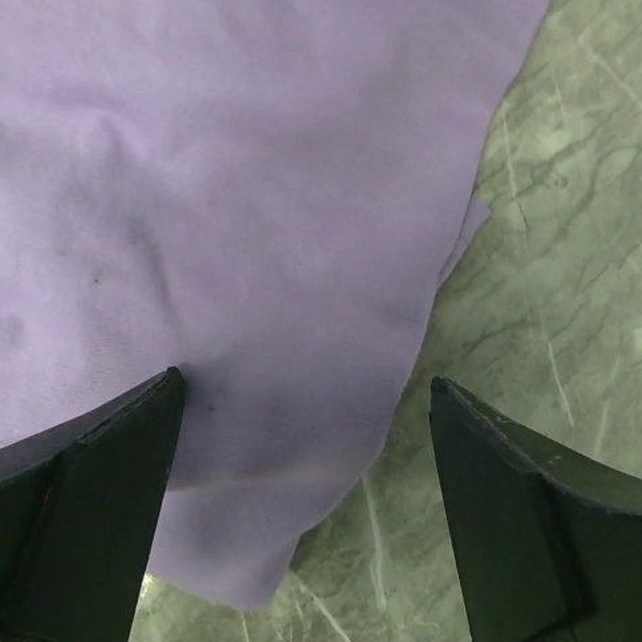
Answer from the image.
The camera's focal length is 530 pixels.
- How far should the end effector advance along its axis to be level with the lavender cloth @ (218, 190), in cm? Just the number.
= 6.5
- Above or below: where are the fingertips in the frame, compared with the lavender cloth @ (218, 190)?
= below
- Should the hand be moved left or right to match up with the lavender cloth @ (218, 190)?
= left
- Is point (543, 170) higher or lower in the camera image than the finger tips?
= higher
